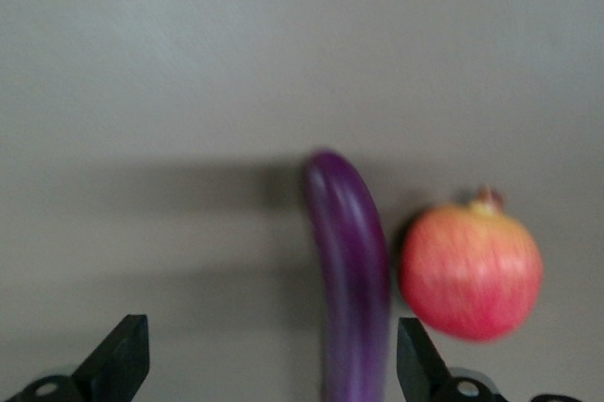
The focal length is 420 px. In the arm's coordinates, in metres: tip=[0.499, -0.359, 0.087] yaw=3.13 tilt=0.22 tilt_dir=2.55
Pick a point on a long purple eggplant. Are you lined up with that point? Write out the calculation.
Long purple eggplant: pixel (347, 229)
Where the gripper would land: (253, 233)
Offset right in the picture: about 0.051 m
Offset up in the picture: about 0.010 m
Picture right, in the arm's axes = (cos(yaw), sin(yaw)) = (cos(3.13), sin(3.13)) = (-1.000, 0.012)
Picture up, in the arm's axes = (-sin(yaw), cos(yaw)) = (-0.012, -1.000)
Move = offset right * picture right + offset up * picture up = 0.051 * (-1.000, 0.012) + 0.010 * (-0.012, -1.000) = (-0.051, -0.009) m
New position = tip + move = (0.499, -0.359) + (-0.051, -0.009) = (0.448, -0.368) m
Length of the move = sqrt((-0.051)^2 + (-0.009)^2) = 0.052 m
Lined up (within 0.02 m)? 0.052 >= 0.02, so no
